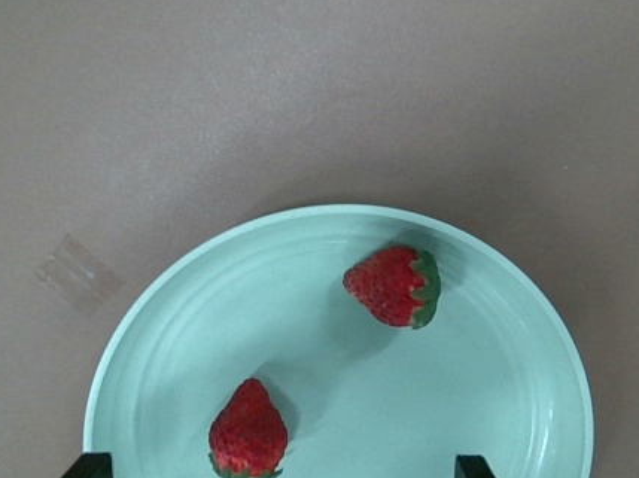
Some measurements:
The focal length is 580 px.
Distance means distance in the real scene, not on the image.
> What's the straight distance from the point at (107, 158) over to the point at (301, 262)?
Around 8.6 cm.
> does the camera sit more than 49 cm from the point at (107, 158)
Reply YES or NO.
NO.
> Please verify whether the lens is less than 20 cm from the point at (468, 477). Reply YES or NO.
YES.
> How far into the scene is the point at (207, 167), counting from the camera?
Around 22.7 cm.
